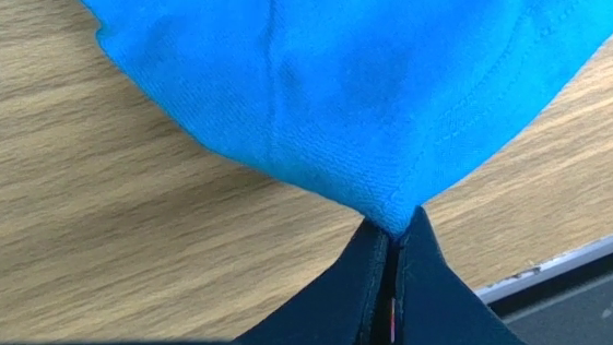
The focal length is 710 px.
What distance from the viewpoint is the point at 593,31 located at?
0.567 ft

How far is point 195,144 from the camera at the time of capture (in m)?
0.162

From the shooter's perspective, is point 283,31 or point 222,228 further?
point 222,228

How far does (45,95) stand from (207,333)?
0.072m

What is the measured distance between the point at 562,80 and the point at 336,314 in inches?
4.45

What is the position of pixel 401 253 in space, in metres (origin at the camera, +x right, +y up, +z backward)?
(0.016, -0.013, -0.114)

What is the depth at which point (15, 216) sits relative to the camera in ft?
0.519

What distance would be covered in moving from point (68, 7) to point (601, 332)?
0.197 meters

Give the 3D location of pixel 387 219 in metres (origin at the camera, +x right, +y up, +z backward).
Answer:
(0.016, -0.009, -0.135)

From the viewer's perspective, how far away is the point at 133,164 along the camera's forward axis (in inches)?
6.31

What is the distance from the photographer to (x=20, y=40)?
14.2cm

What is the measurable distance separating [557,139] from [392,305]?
0.118 metres

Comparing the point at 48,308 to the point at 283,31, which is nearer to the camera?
the point at 283,31

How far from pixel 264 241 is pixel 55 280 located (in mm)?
46

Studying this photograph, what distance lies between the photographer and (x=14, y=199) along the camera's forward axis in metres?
0.156

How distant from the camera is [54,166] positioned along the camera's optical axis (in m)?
0.155

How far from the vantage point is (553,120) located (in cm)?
19.0

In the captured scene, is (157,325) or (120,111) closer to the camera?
(120,111)

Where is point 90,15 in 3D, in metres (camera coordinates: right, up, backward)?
(-0.041, 0.030, -0.144)

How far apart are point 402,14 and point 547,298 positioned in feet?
0.391

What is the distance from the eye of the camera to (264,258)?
18.1 cm
